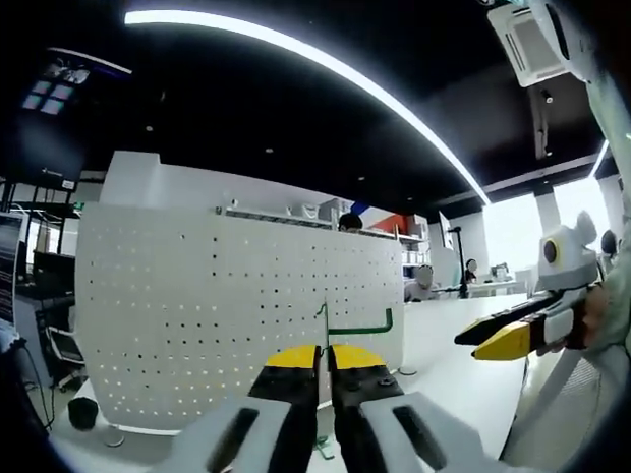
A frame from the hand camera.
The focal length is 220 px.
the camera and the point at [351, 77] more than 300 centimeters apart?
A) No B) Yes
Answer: A
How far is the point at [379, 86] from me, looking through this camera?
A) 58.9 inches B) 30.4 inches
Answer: A
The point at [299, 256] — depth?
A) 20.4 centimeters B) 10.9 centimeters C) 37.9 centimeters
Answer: C
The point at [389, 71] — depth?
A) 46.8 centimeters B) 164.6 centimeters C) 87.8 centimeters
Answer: B
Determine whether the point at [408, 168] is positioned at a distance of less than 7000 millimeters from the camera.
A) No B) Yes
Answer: B
